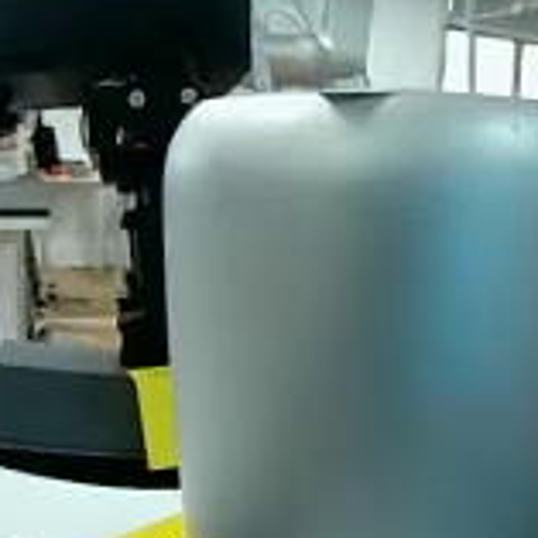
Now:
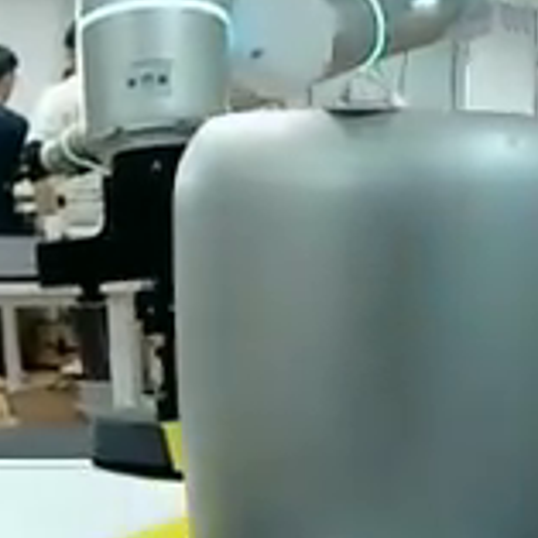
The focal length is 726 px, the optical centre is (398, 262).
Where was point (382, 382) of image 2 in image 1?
moved
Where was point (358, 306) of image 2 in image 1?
moved
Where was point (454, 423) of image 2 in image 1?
moved
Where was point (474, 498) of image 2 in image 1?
moved
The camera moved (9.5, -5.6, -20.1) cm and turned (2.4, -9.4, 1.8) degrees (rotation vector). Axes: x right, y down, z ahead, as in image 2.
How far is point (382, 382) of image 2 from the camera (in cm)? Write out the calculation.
Match in image 1: it moved, so can't triangulate
Depth by eye: about 7.1 cm
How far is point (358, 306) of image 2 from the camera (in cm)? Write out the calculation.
Match in image 1: it moved, so can't triangulate
Depth by eye: about 7.1 cm
